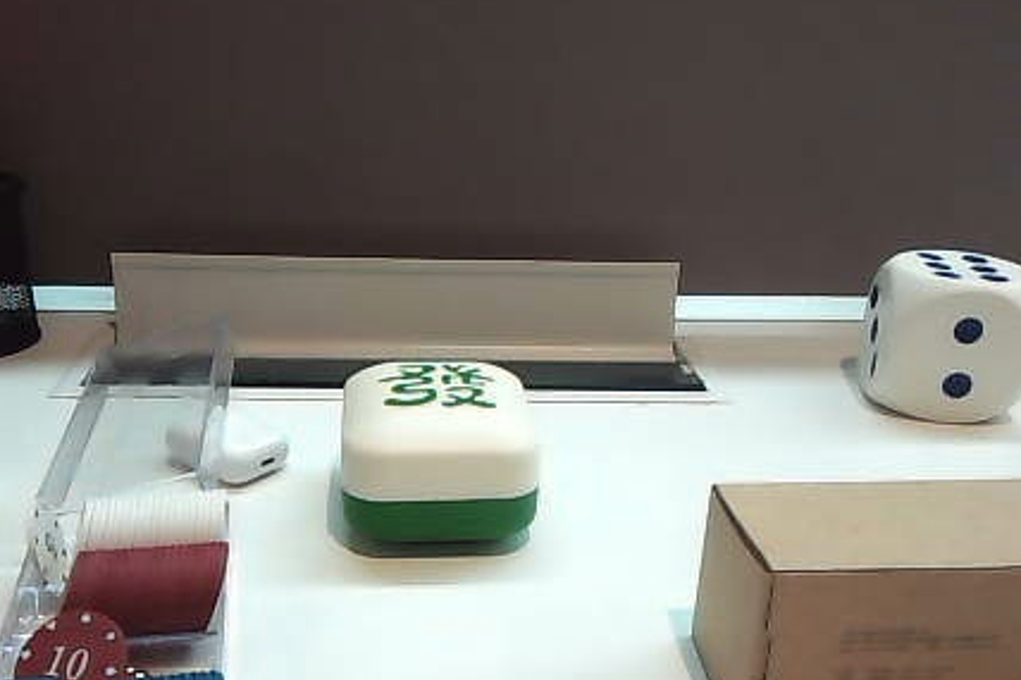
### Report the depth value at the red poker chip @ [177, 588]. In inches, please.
15 in

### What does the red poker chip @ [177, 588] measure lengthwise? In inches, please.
2 in

